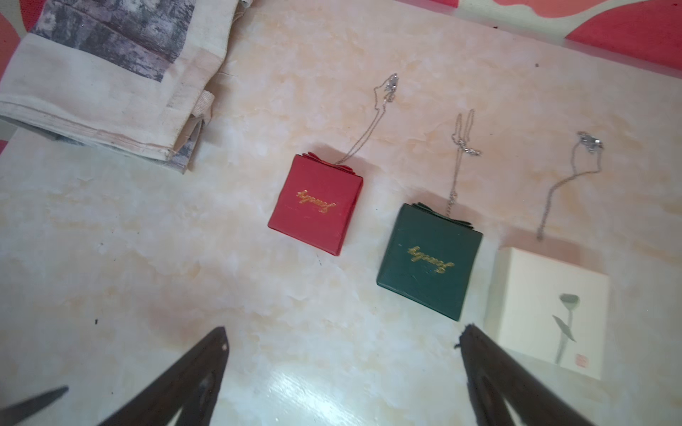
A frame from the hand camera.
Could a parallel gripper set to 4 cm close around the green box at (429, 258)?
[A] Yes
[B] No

[B] No

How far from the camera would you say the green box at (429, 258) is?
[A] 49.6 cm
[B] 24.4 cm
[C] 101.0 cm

[B] 24.4 cm

